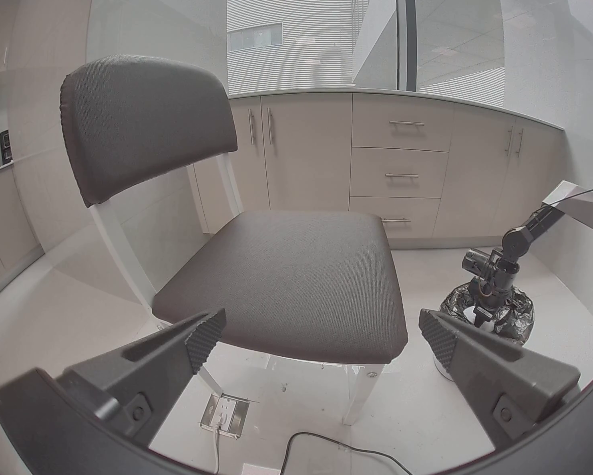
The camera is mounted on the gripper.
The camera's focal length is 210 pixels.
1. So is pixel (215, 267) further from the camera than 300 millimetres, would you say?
yes
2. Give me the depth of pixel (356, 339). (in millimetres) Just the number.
228
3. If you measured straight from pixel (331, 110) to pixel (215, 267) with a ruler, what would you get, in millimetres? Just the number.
713
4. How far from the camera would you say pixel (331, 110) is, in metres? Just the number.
0.721
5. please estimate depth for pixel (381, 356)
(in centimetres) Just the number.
21.7
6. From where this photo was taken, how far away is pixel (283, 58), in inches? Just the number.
40.4
